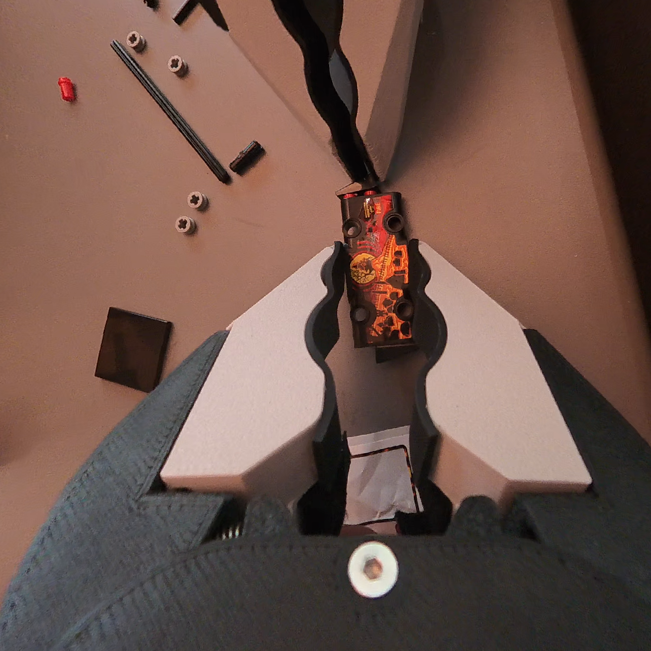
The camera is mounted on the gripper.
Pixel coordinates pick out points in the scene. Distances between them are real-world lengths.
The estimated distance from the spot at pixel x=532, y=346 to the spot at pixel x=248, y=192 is 134 mm.
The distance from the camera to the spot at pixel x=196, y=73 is 183 mm.
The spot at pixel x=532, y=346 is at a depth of 85 mm.
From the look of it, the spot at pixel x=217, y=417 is 78 mm from the camera.
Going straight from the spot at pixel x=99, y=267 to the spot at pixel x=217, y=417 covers 157 mm.
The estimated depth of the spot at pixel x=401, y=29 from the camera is 104 mm.
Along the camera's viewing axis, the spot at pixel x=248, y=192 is 174 mm out.
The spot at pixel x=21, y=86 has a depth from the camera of 220 mm.
